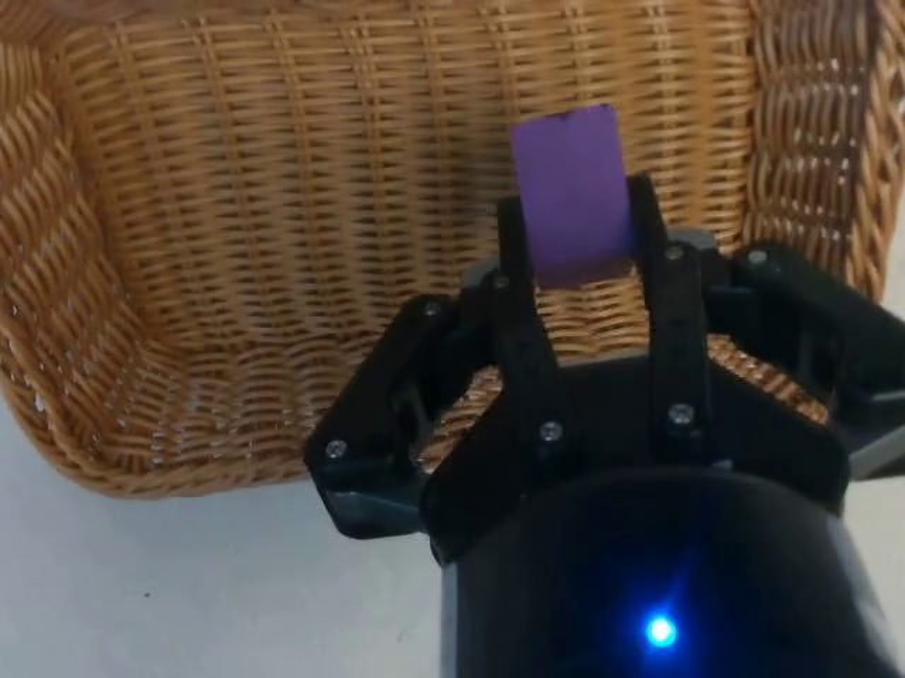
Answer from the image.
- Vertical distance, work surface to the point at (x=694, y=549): 22.3 cm
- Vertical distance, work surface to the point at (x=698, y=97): 0.0 cm
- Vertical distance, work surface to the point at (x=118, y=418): 4.1 cm
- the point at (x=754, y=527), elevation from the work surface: 22.0 cm
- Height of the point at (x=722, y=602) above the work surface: 23.1 cm
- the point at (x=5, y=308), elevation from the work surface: 5.6 cm
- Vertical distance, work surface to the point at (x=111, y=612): 0.0 cm
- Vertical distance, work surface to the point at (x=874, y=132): 4.9 cm
